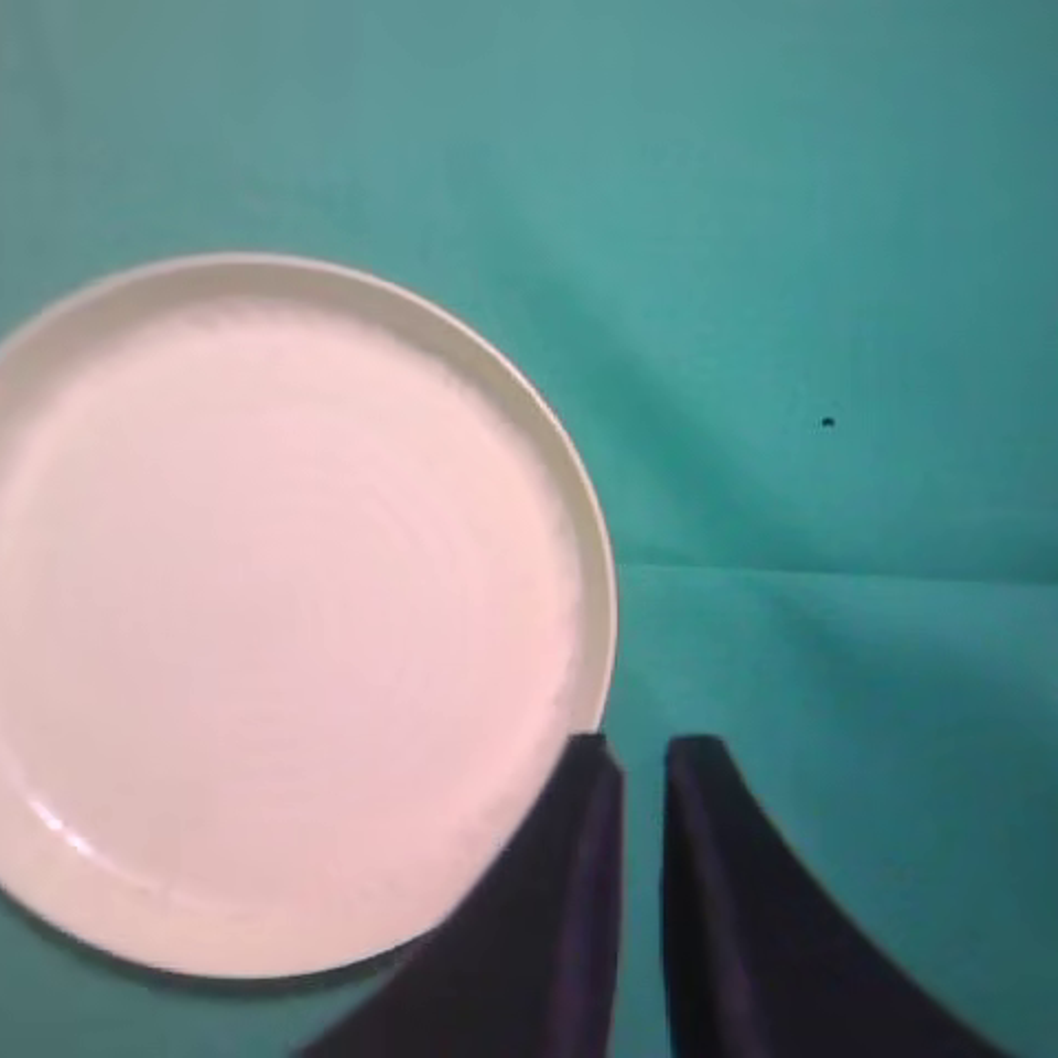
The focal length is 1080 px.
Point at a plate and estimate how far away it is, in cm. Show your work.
Pixel: (270, 620)
Edge pixels: (276, 256), (276, 977)
Apparent size = 977 - 256 = 721 px
True size: about 19.8 cm
Distance from the camera = focal length * true size / apparent size = 1080 * 19.8 / 721 = 29.7 cm
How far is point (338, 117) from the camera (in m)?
0.32
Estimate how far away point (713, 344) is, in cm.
32.6
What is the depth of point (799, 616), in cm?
32.4
